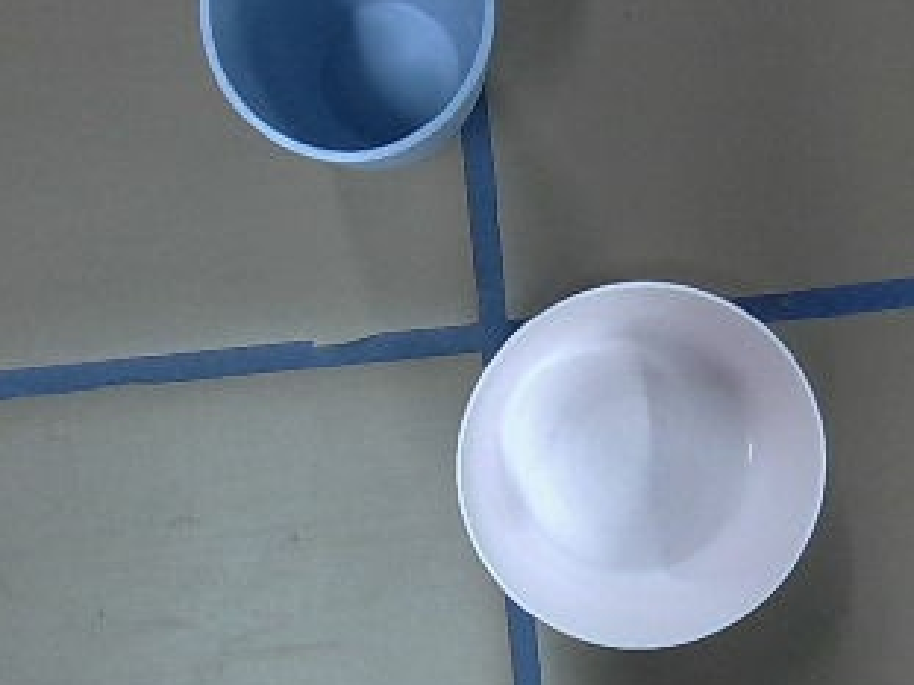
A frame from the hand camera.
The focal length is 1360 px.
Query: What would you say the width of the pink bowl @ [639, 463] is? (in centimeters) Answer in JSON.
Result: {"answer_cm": 12.3}
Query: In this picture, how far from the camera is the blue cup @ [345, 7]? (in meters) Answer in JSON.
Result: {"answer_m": 0.459}
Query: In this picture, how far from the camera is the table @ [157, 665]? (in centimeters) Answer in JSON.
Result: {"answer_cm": 49.8}
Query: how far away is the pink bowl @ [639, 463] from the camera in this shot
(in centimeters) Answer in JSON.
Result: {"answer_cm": 48.4}
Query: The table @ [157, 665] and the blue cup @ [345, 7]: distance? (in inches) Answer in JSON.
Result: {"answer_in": 9.5}
